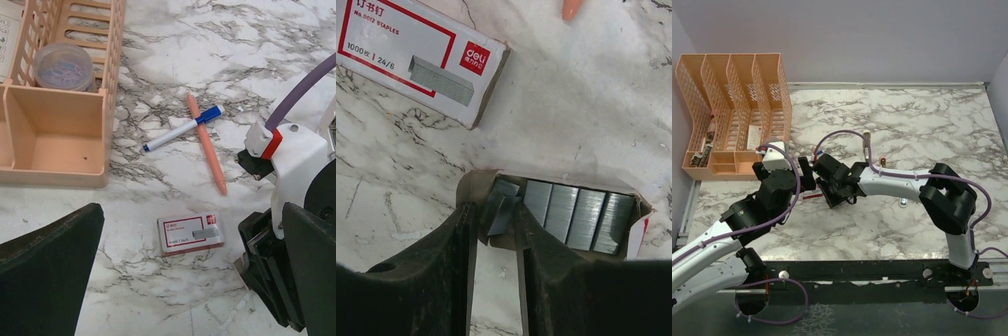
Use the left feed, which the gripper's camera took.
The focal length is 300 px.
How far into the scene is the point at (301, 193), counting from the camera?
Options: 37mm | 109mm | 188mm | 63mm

188mm

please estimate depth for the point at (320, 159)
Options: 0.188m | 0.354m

0.188m

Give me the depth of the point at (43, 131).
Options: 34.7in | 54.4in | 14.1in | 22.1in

14.1in

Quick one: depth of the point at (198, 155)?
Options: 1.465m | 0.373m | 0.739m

0.373m

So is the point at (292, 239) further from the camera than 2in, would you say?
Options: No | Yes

Yes

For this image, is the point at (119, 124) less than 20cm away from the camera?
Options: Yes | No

No

